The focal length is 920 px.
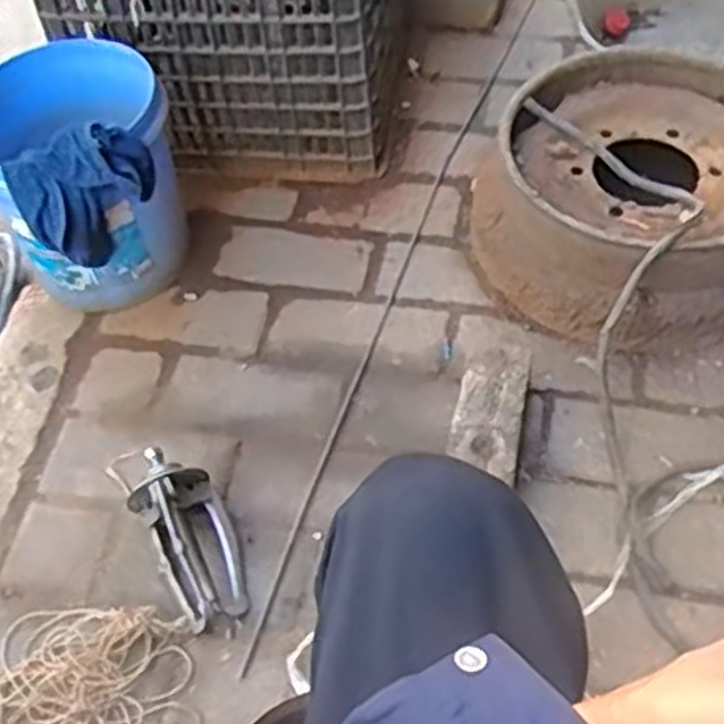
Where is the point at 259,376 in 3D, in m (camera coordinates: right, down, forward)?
(-0.140, 0.021, 1.246)

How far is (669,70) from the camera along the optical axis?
4.573ft

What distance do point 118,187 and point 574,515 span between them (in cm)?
67.3

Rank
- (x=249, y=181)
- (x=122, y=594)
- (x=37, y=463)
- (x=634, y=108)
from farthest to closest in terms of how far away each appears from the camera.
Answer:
(x=249, y=181), (x=634, y=108), (x=37, y=463), (x=122, y=594)

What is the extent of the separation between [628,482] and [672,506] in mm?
57

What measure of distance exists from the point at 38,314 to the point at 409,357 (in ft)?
1.84

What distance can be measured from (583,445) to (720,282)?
0.27m

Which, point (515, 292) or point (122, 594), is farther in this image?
point (515, 292)

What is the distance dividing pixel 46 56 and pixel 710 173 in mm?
917

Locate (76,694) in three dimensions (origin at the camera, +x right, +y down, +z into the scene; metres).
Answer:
(-0.307, 0.358, 0.954)

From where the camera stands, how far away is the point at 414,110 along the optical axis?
1.60m

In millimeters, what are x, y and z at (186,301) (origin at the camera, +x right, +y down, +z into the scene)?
(-257, -86, 1347)

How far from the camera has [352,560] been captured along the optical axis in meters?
0.51

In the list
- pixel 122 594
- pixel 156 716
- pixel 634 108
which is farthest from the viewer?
pixel 634 108

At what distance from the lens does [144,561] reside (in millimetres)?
1058

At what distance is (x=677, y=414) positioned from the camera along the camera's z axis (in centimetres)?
118.3

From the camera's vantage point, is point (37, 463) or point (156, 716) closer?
point (156, 716)

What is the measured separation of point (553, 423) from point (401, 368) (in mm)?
212

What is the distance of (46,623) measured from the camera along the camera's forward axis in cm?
102.6

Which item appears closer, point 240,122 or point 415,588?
point 415,588

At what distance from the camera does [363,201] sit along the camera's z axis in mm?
1455

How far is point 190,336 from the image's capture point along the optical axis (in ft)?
4.28

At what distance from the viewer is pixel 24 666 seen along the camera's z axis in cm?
97.9
